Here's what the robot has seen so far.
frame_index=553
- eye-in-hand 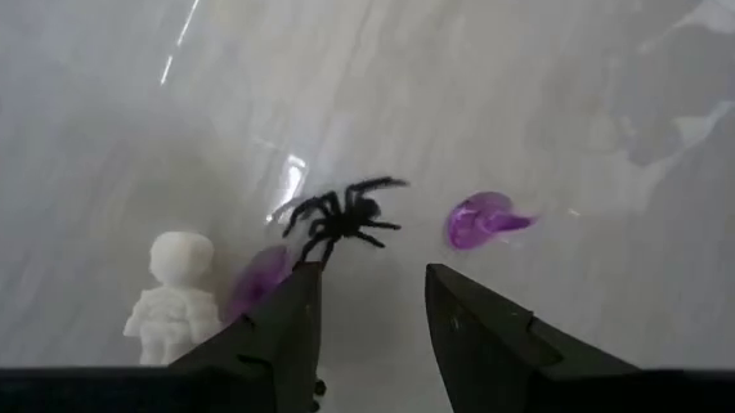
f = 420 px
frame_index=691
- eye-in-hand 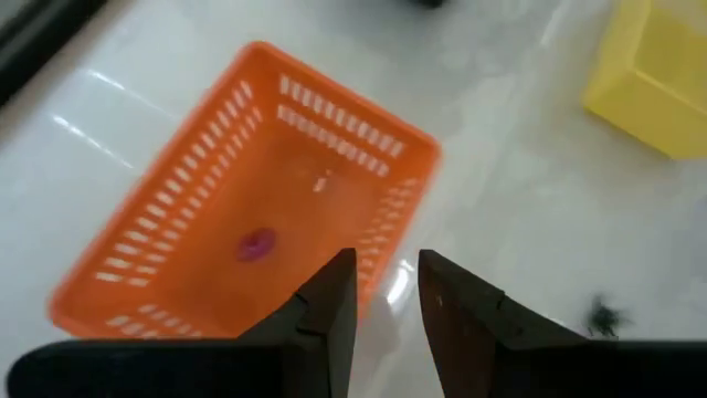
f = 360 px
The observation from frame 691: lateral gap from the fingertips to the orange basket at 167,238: left 105 millimeters
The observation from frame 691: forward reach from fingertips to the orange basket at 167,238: 65 millimeters
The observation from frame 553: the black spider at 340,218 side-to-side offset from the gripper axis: left 9 millimeters
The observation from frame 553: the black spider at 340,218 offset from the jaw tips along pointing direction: 10 millimeters
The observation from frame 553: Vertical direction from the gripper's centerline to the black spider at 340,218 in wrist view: up
